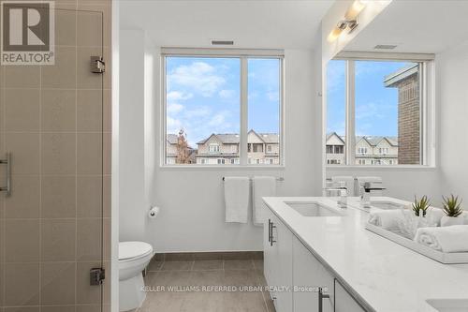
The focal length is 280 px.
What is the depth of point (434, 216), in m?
1.08
